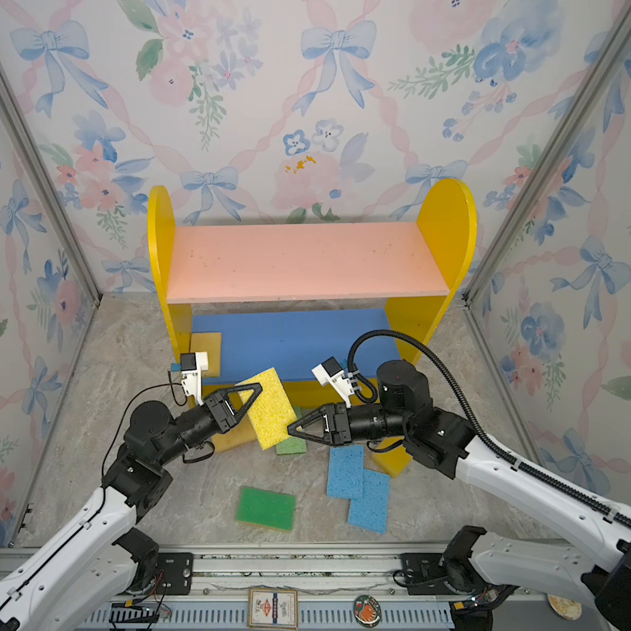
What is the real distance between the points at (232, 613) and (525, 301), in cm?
100.0
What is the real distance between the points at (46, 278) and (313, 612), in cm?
96.3
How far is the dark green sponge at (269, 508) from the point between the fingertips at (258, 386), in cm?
30.4
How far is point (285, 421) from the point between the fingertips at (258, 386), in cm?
7.6
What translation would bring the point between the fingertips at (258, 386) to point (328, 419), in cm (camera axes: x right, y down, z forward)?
11.1, 4.2, -6.9
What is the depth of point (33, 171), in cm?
91.2
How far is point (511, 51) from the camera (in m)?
0.78
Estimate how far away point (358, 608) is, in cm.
71.7
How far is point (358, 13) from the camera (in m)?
0.73
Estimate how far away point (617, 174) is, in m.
0.79
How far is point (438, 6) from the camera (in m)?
0.72
